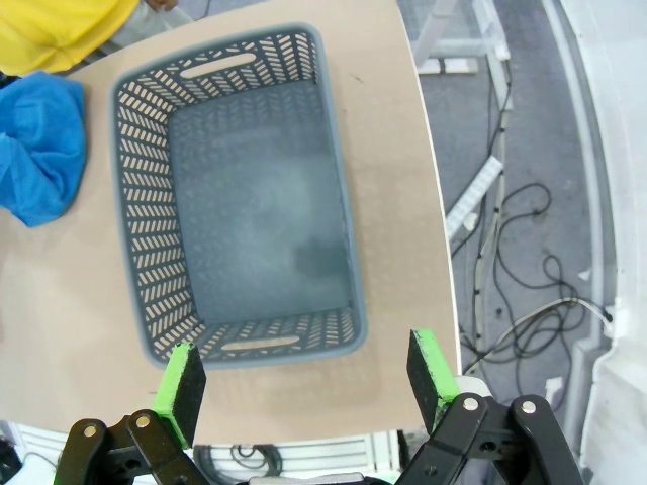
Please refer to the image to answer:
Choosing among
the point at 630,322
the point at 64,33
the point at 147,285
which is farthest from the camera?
the point at 630,322

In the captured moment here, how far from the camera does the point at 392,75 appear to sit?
1.336 feet

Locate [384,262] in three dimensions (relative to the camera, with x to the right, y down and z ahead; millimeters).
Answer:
(72, 11, 431)

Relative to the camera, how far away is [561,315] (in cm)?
128.1

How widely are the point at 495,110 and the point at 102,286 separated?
136.9cm

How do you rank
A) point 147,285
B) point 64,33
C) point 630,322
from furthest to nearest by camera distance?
1. point 630,322
2. point 64,33
3. point 147,285

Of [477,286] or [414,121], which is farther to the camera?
[477,286]

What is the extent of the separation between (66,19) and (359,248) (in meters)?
0.624

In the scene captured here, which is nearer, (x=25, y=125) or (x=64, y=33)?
(x=25, y=125)

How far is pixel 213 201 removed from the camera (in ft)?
1.423

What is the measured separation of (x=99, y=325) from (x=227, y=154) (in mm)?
315

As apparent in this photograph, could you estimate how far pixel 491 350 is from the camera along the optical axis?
51.73 inches

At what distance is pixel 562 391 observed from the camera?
131.5 cm

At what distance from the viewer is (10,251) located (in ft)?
1.536

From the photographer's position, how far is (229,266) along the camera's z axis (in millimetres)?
440

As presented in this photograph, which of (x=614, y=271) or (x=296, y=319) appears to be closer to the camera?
(x=296, y=319)

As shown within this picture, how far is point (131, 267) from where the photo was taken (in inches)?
12.80

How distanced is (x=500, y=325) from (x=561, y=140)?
2.575 feet

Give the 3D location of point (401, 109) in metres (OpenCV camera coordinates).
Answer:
(0.093, -0.171, 0.411)

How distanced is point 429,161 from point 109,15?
1.986 ft

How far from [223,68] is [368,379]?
0.404 meters

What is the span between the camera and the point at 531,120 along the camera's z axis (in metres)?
1.216

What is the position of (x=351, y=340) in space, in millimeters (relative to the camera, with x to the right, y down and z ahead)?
(25, 79, 325)
